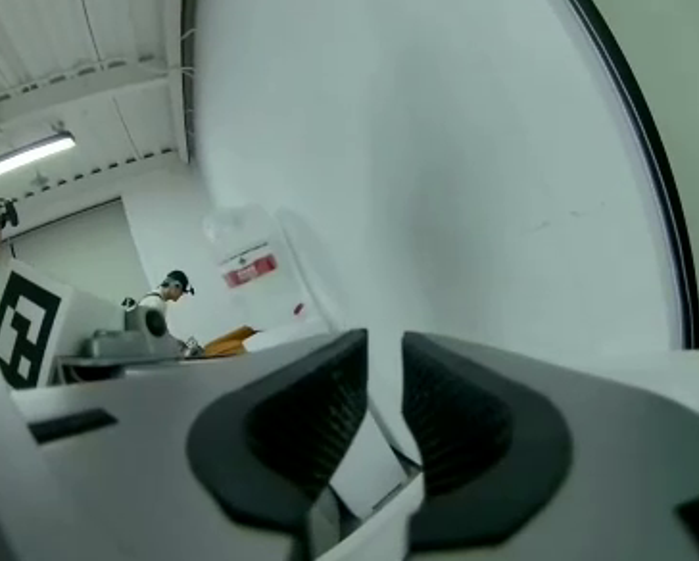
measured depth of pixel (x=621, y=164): 18.7 cm
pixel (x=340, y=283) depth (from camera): 89.0 cm
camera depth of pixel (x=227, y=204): 211.8 cm
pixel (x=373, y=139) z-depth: 46.8 cm
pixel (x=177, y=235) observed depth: 320.4 cm
